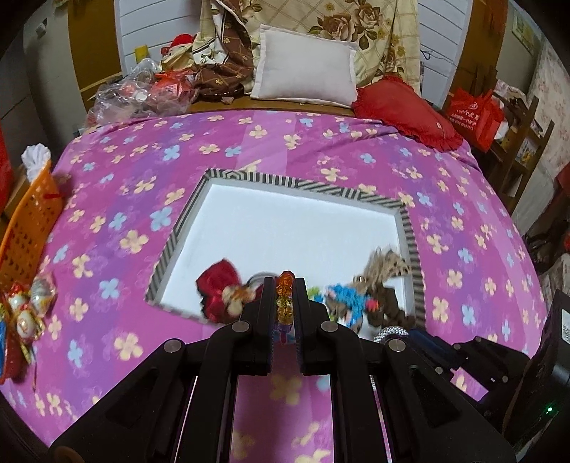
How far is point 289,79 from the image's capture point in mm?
657

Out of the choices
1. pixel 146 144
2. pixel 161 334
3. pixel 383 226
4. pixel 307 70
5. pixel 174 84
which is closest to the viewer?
pixel 161 334

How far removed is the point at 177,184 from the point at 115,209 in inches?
5.16

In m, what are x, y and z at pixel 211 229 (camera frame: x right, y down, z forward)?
(-0.102, -0.005, 0.306)

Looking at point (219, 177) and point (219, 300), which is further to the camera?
point (219, 177)

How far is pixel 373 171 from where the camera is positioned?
42.4 centimetres

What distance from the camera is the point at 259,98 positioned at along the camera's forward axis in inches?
27.10

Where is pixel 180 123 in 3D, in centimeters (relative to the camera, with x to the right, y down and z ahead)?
(-27.7, -30.1, 50.3)

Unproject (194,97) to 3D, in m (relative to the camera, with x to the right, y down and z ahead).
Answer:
(-0.324, -0.503, 0.656)

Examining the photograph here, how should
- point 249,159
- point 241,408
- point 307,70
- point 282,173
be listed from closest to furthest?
point 241,408 → point 282,173 → point 249,159 → point 307,70

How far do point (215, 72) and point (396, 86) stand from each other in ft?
2.267

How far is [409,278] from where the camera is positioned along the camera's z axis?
0.266 m

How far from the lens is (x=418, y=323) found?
0.715ft

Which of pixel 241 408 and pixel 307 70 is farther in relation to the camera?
pixel 307 70

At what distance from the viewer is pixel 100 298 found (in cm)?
22.6

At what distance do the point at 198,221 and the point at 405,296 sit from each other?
1.046 feet

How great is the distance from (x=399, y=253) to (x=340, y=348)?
0.286 m

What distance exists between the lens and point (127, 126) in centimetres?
50.8

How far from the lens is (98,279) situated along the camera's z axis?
24.2 centimetres

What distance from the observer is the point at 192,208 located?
30.3cm

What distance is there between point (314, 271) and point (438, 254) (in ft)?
0.763

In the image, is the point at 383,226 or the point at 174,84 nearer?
the point at 383,226

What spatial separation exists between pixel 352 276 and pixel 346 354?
0.227 meters
